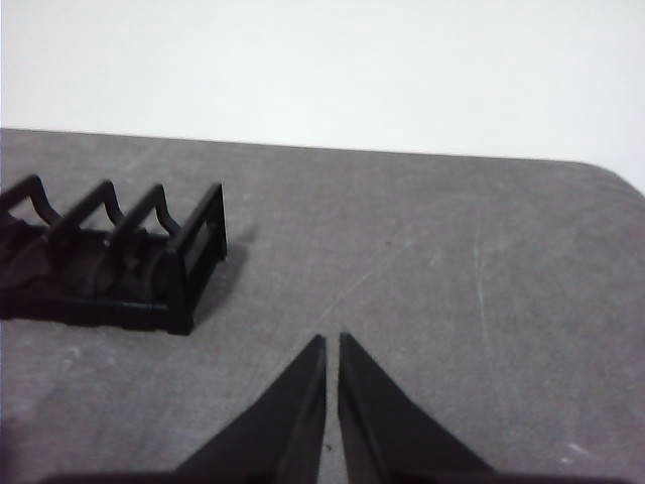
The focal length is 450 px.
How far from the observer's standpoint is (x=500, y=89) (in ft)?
2.242

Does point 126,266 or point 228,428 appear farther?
point 126,266

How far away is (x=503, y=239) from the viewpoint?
0.512 meters

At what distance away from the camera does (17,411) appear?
0.936ft

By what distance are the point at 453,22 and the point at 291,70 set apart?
238 millimetres

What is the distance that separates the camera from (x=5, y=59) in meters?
0.682

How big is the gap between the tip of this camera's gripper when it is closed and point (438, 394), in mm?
223

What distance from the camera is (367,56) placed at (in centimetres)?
66.6

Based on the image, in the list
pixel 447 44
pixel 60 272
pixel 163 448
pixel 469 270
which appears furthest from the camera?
pixel 447 44

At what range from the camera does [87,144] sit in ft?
2.250

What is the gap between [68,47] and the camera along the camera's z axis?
0.672m

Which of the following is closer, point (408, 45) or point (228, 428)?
point (228, 428)

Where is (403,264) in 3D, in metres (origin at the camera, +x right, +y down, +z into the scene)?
(0.073, 0.024, 0.457)

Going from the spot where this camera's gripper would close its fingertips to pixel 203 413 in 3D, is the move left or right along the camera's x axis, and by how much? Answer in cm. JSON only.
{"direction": "left", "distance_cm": 8.3}

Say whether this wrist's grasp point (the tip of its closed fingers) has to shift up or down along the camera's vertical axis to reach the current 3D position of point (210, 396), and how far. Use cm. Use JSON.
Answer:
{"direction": "down", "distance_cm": 7.5}

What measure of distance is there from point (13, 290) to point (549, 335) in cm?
43.1

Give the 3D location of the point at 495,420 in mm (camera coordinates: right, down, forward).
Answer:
(109, 119, 302)

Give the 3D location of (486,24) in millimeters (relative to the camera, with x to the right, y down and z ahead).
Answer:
(217, -302, 638)

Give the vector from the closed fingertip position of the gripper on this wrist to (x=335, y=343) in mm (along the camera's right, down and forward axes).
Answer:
(2, 51, 232)

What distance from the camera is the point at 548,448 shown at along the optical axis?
28.7cm

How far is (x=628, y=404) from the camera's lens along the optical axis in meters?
0.320

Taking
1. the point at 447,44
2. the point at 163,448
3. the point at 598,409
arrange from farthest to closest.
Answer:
the point at 447,44
the point at 598,409
the point at 163,448

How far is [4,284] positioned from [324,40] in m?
0.505

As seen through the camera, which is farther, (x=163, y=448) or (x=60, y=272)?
(x=60, y=272)

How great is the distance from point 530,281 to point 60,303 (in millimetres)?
411

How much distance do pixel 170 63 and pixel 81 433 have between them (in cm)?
56.1

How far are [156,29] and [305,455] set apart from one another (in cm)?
70.7
